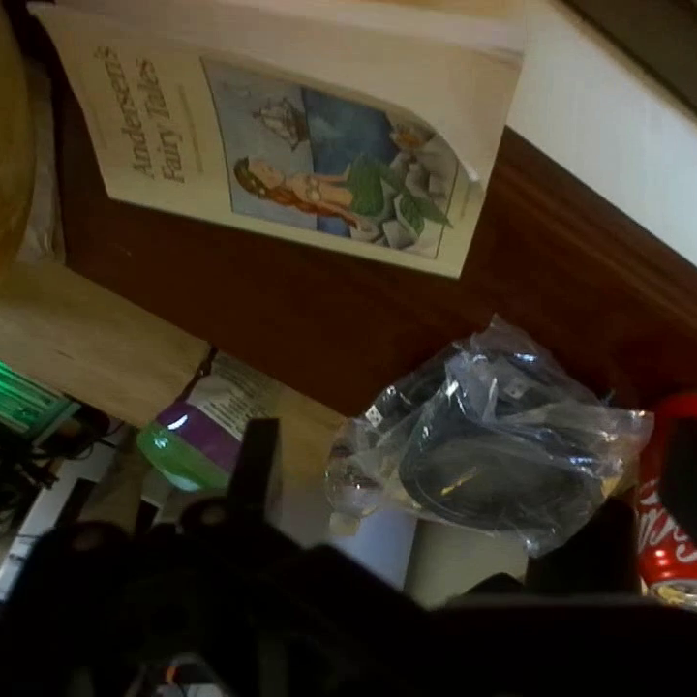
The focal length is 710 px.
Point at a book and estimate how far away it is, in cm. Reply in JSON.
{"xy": [291, 124], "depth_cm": 31.9}
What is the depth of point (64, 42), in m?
0.314
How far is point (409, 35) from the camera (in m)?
0.280
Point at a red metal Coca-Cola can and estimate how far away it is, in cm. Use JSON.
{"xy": [682, 582], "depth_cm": 39.0}
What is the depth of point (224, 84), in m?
0.309
